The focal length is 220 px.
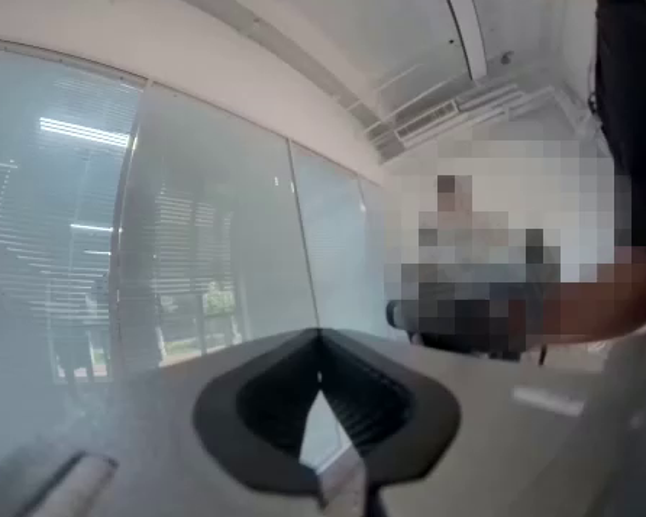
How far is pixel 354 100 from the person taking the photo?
8.141 feet

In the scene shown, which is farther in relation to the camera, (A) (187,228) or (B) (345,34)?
(B) (345,34)

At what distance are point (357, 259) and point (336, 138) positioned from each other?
1.42m

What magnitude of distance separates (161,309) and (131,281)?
159 mm

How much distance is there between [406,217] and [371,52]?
2.35m

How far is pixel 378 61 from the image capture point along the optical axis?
1882 mm

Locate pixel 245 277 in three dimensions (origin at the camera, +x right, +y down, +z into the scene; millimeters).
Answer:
(-387, 102, 1067)

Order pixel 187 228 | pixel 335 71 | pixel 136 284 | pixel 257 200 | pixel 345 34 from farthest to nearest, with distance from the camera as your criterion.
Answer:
pixel 335 71, pixel 345 34, pixel 257 200, pixel 187 228, pixel 136 284

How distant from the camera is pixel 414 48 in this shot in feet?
5.58

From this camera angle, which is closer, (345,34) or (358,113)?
(345,34)

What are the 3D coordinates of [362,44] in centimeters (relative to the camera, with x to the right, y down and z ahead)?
(47.8, -223.3, 164.6)

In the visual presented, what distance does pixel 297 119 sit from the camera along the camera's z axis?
1.73 meters

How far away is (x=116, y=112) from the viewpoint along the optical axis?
0.62 metres

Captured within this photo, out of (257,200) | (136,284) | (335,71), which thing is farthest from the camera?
(335,71)

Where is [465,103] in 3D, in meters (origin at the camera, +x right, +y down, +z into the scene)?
(1.917, -1.926, 2.152)

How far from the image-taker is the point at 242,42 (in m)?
1.35

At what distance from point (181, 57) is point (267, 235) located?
4.409ft

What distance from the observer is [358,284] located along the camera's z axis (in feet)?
6.02

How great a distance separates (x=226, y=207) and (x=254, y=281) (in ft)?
1.36

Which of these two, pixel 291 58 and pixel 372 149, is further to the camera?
pixel 372 149

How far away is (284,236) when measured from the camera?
1324 mm

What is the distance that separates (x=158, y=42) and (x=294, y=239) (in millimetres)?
1615

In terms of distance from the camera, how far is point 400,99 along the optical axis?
248.3 centimetres
